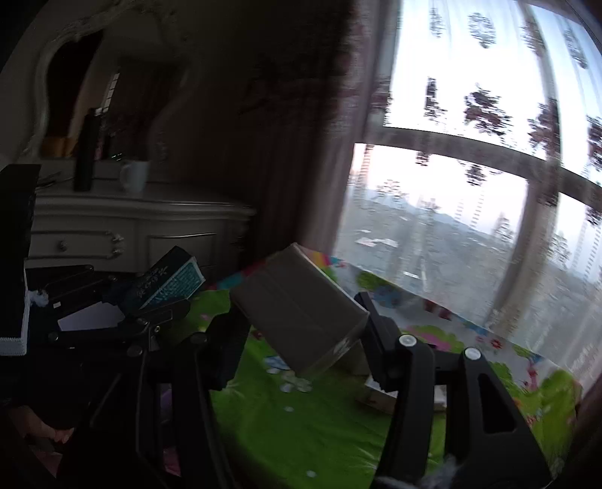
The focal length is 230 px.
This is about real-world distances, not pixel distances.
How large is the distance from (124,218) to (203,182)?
564 mm

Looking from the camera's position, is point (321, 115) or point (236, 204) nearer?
point (321, 115)

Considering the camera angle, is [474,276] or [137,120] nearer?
[474,276]

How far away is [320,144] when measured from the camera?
61.3 cm

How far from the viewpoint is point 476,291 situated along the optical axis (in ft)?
1.828

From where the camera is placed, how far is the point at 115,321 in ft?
0.320

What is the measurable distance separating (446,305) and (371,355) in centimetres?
70.4

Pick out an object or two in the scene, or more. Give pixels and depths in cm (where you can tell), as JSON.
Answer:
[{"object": "tall dark bottle", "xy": [85, 150]}, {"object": "white mug", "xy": [134, 175], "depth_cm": 48.3}, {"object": "sheer curtain", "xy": [489, 112]}, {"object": "tilted grey carton", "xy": [297, 312], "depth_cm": 8.2}]

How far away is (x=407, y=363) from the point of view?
65mm

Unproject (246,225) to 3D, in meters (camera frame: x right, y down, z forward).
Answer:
(-0.181, -0.031, 0.717)

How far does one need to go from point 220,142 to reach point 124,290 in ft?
3.249

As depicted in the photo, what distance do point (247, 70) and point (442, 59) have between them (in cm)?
87.4

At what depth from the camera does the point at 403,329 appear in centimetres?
56.2

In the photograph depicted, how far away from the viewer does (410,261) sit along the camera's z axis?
2.288 ft

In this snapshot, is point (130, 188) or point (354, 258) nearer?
point (130, 188)

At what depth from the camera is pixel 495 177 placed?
480 mm

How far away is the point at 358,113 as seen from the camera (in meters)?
0.661

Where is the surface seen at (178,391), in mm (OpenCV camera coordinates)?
(-37, 46, 49)
